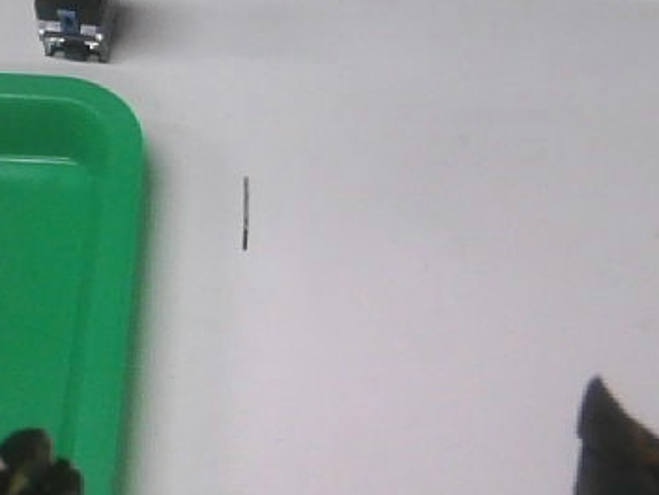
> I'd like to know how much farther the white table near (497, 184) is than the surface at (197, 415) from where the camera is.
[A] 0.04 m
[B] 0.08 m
[B]
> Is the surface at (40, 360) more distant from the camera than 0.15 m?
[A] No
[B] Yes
[B]
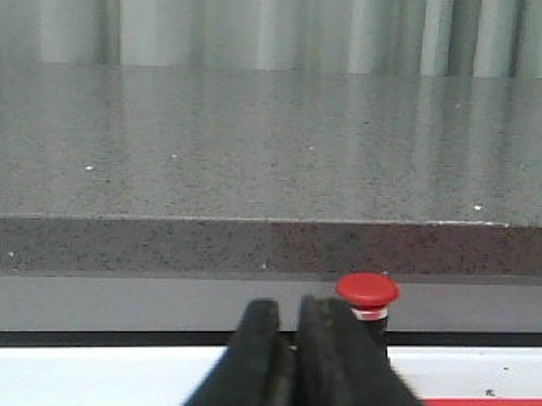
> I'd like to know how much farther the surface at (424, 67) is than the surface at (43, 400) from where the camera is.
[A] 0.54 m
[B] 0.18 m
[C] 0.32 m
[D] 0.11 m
[A]
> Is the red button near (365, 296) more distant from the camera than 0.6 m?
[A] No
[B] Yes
[A]
